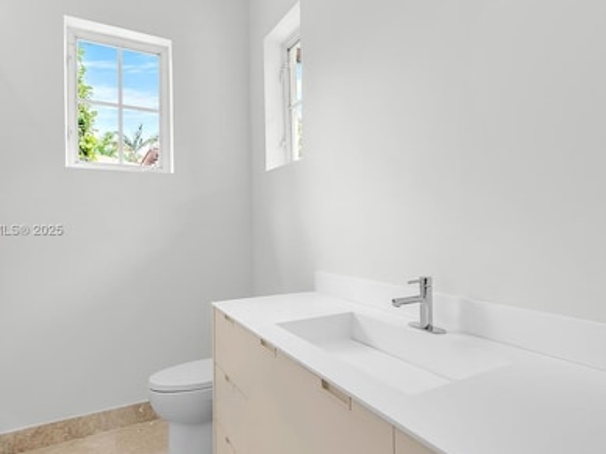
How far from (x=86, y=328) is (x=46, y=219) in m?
0.63

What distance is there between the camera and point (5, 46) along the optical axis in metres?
2.33

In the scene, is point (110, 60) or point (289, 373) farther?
point (110, 60)

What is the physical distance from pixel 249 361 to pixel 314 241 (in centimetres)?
84

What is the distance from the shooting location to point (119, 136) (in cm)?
269

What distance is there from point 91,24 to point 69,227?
3.72ft

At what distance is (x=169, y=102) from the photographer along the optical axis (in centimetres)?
272

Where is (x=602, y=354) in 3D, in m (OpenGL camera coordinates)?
(0.62, -0.27, -0.79)

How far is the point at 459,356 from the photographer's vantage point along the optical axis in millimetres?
998

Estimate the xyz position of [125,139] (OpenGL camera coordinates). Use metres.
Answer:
(-1.04, 0.53, -2.70)

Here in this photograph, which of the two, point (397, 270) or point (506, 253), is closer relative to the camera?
point (506, 253)

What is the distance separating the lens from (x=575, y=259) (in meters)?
0.85

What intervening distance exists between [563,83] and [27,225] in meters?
2.51

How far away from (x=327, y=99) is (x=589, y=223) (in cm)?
133

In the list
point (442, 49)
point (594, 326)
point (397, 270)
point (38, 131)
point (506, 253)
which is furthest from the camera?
point (38, 131)

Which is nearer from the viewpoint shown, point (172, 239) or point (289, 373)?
point (289, 373)

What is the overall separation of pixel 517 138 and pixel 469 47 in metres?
0.32

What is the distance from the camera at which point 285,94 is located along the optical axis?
2670 millimetres

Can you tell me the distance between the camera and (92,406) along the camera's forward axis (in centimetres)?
251

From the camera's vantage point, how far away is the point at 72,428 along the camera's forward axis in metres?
2.44

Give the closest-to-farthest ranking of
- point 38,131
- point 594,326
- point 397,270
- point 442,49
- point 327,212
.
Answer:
1. point 594,326
2. point 442,49
3. point 397,270
4. point 327,212
5. point 38,131

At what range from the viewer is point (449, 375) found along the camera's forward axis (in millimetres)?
1013

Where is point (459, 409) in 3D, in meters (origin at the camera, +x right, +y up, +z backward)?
(0.26, -0.30, -0.65)
